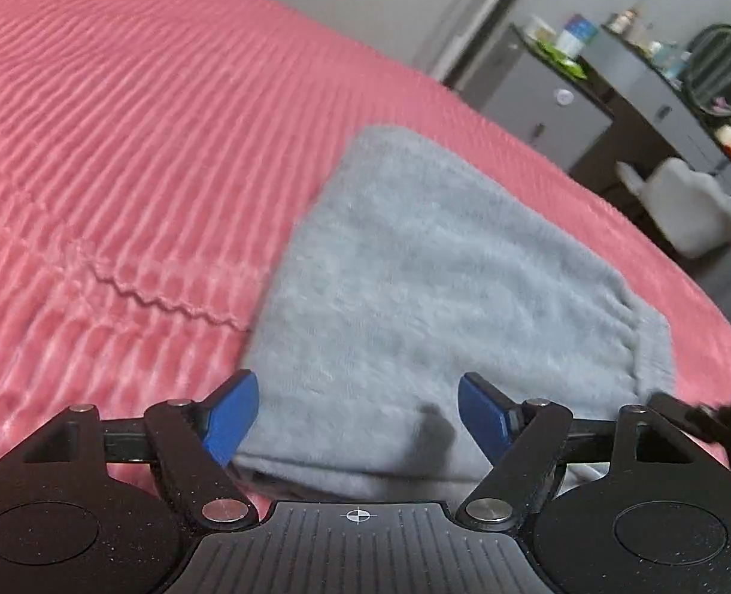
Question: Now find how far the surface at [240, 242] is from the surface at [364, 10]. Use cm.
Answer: My estimate is 167.8 centimetres.

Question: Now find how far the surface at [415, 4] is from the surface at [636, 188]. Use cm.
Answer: My estimate is 108.3 centimetres.

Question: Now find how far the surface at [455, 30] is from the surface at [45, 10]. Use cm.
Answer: My estimate is 146.7 centimetres.

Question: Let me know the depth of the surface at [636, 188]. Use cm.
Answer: It's about 135.4 centimetres away.

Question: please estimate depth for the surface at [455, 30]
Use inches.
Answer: 55.2 inches from the camera.

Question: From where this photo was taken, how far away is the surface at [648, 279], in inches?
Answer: The depth is 21.4 inches.

